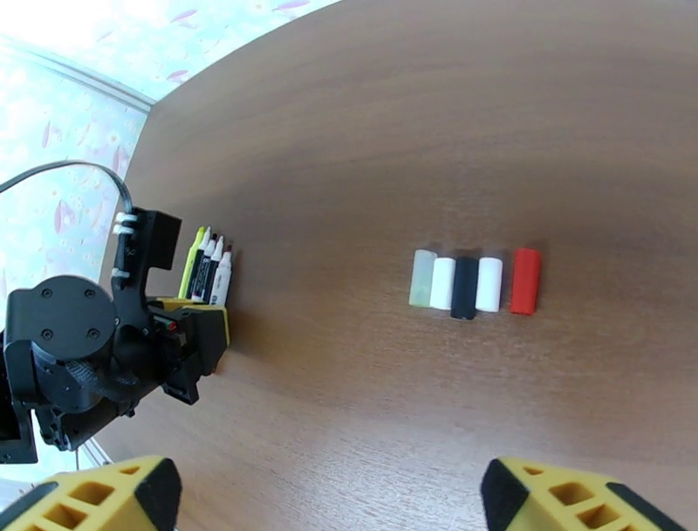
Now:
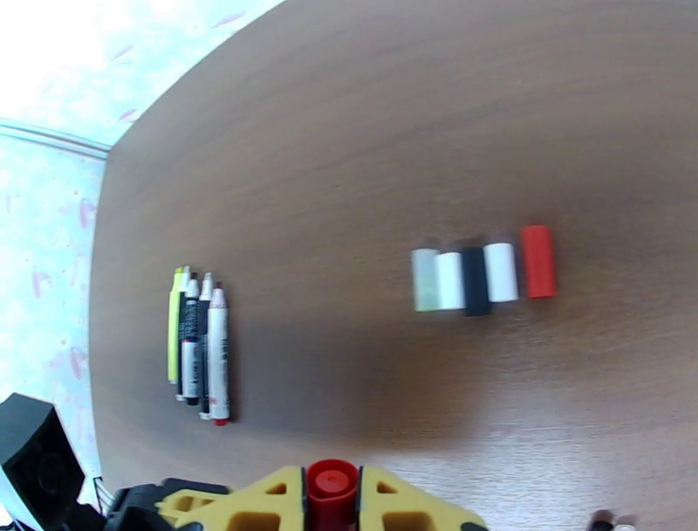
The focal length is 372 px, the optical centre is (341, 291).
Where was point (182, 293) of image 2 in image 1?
[200, 250]
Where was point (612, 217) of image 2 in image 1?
[601, 255]
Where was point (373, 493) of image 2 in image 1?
on the gripper
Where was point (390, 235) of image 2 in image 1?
[399, 233]
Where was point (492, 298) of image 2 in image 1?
[476, 305]
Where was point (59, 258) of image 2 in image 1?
[85, 198]
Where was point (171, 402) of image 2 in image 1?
hidden
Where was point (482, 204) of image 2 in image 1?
[486, 222]
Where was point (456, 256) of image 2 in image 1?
[452, 262]
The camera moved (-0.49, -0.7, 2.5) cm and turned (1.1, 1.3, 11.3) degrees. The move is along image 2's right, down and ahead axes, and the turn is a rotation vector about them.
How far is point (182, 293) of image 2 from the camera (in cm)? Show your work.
Same point in image 1: (200, 250)
Lens distortion: too large to triangulate
Depth ~ 34.9 cm
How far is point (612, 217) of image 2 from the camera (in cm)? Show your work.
Same point in image 1: (601, 255)
Lens distortion: too large to triangulate
Depth ~ 16.1 cm
